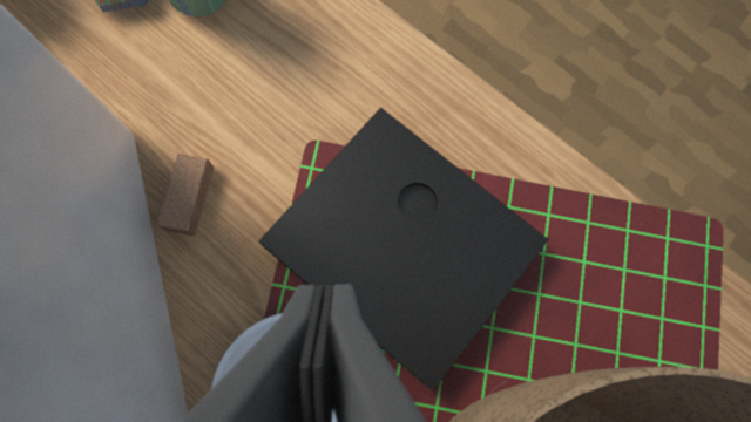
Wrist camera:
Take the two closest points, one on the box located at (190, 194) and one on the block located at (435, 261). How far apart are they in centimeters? 5
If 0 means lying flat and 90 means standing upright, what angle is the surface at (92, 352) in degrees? 90
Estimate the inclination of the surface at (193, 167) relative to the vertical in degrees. 90
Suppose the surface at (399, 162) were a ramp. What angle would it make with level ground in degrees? 0
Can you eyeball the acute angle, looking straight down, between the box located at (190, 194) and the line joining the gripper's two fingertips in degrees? 78
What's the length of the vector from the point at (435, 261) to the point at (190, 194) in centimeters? 19
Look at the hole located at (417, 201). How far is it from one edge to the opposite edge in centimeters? 3
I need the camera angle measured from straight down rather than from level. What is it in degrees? 14
